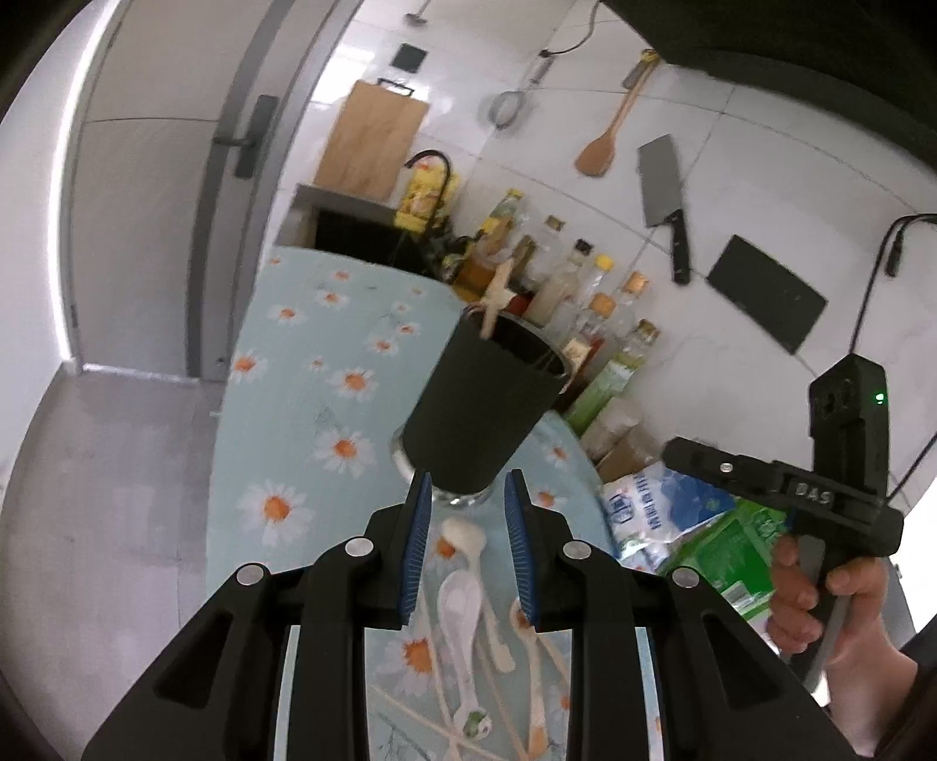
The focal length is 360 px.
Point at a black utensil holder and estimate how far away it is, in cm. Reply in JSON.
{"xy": [486, 404], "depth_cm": 28.2}
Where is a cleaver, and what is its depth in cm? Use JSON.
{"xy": [665, 188], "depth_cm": 46.9}
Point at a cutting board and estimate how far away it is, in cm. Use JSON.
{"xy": [375, 141], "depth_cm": 88.9}
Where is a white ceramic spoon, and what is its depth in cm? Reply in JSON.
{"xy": [463, 603], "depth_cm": 24.5}
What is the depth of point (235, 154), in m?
0.763
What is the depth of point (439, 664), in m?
0.212
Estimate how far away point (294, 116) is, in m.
0.758
